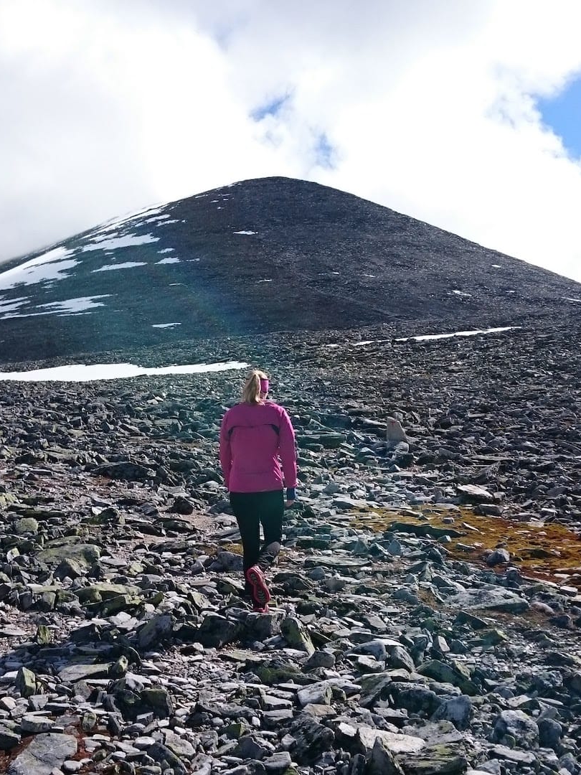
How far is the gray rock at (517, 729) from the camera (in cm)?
570.7
